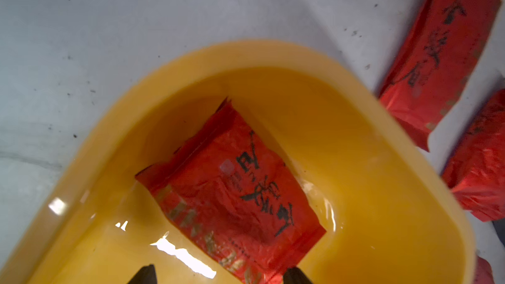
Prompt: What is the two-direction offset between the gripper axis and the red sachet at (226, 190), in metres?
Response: right: 0.002 metres and up: 0.033 metres

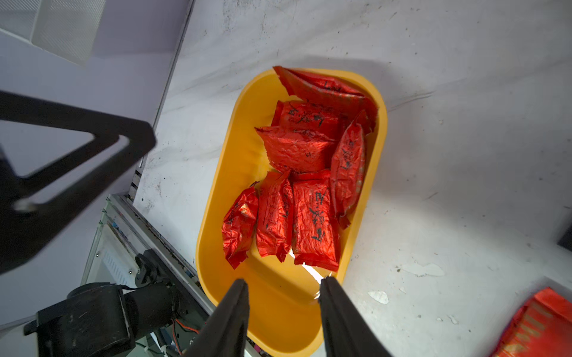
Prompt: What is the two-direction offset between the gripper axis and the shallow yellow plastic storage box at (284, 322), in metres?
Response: right: 0.001 metres and down: 0.131 metres

